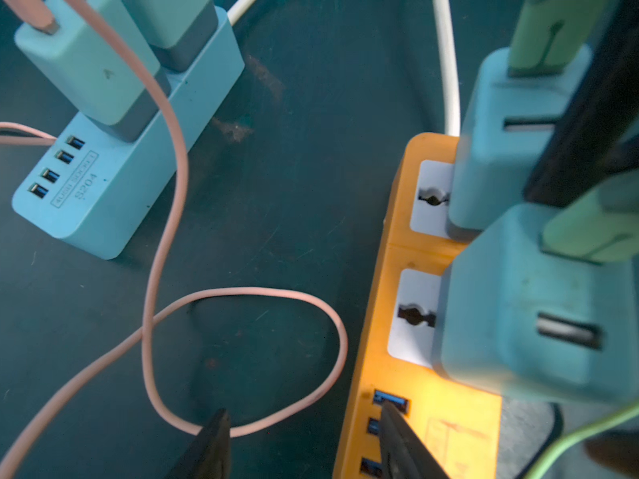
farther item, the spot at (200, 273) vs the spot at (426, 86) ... the spot at (426, 86)
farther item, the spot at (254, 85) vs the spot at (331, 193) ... the spot at (254, 85)
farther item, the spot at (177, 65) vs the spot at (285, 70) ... the spot at (285, 70)
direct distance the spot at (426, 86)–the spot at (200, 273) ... 17.2cm
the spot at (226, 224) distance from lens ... 15.3cm
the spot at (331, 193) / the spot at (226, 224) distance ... 6.3cm
